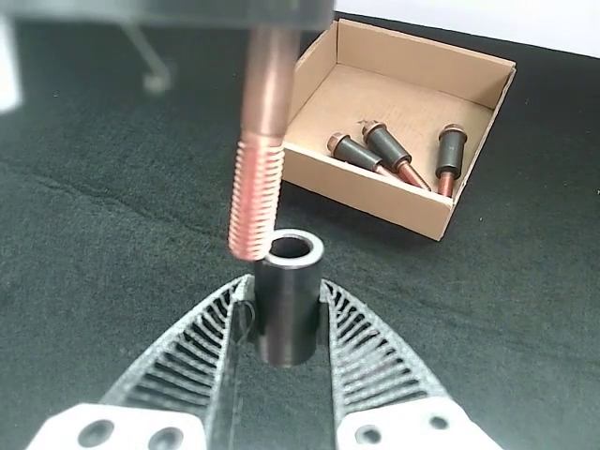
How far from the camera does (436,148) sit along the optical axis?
1.083ft

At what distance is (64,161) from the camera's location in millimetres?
354

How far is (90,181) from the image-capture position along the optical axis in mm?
340

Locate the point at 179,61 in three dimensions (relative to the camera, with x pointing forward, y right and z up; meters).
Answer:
(0.420, -0.113, 0.154)

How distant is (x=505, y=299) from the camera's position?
264mm

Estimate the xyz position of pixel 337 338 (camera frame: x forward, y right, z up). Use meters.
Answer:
(0.103, 0.010, -0.029)

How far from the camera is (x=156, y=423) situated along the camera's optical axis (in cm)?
7.4

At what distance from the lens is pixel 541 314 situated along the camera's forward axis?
0.844 feet

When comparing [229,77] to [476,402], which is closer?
[476,402]

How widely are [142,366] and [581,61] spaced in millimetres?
451

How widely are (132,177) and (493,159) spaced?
28.2cm

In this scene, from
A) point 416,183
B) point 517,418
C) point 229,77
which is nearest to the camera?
point 517,418

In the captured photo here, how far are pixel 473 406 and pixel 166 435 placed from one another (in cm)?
20.8

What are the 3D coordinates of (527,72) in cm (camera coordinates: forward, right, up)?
(38.2, 20.8, 13.1)

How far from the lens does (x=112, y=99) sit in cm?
39.5

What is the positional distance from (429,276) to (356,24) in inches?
8.79

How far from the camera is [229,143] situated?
354mm

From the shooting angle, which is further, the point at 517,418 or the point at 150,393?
the point at 517,418

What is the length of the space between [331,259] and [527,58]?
27.8 centimetres

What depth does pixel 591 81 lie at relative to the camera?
371mm

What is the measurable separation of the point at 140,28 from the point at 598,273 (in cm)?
47.0

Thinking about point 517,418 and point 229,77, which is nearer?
point 517,418

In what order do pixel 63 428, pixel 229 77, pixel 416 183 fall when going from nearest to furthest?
pixel 63 428 → pixel 416 183 → pixel 229 77
